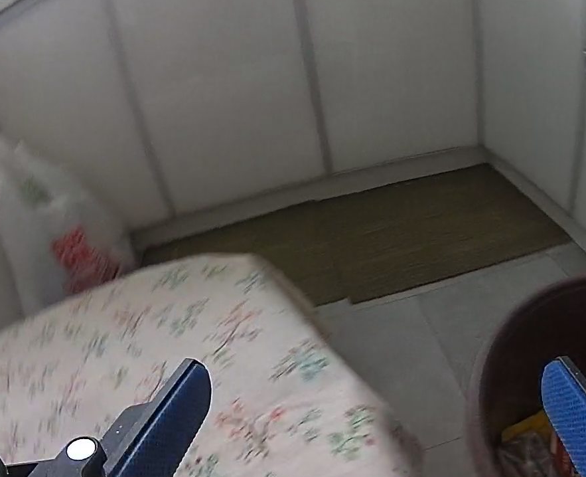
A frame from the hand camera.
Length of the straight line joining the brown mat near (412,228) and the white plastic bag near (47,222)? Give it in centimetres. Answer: Approximately 79.3 cm
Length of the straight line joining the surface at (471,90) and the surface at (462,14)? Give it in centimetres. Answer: Approximately 18.9 cm
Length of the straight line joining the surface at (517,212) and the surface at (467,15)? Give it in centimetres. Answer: Approximately 47.1 cm
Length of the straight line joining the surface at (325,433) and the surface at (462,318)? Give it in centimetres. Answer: Approximately 44.6 cm
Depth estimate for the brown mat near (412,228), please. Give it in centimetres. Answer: Approximately 86.2 cm
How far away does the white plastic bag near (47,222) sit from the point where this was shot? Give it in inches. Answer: Approximately 30.0 in
